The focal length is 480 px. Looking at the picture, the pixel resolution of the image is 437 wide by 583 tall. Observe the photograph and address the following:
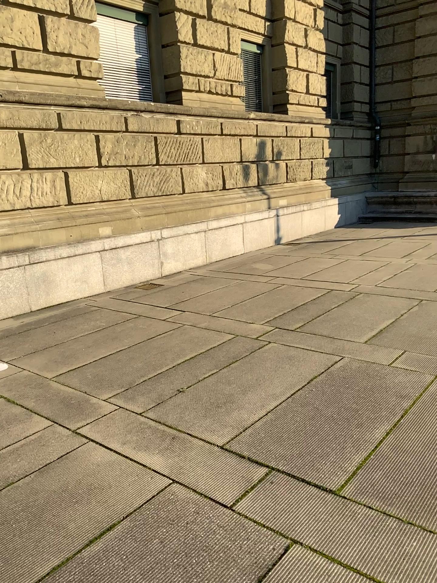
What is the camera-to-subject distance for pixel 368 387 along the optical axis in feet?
11.6

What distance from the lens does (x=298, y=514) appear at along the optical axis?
2117mm

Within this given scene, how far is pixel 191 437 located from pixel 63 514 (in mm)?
888

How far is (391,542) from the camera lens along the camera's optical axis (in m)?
1.96

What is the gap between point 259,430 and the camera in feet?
10.0

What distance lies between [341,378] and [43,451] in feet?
7.17

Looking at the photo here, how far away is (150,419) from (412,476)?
1.66m

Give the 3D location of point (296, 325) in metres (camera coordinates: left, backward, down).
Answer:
(-0.81, -4.98, 0.42)

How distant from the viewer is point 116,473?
8.71 feet

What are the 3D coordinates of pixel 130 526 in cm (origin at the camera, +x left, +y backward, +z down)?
(41, -226, 113)

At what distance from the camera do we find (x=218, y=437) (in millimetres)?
3014

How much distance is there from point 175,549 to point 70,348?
2939 mm

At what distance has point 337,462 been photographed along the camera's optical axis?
2.69 m

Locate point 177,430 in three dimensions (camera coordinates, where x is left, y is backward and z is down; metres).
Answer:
(0.26, -3.10, 0.93)

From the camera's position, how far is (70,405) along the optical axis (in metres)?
3.53

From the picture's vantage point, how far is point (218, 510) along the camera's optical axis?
2.33m

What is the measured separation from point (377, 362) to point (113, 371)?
7.27 feet
